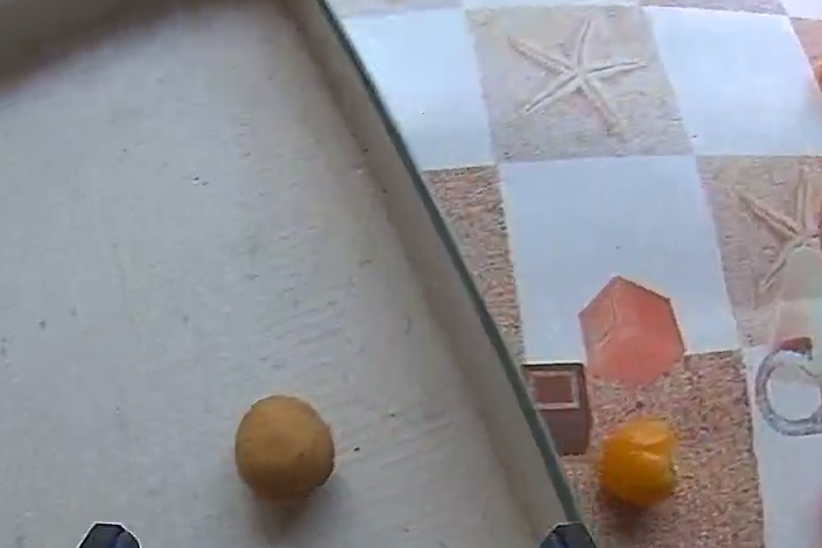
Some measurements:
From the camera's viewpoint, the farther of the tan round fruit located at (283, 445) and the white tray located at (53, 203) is the white tray.
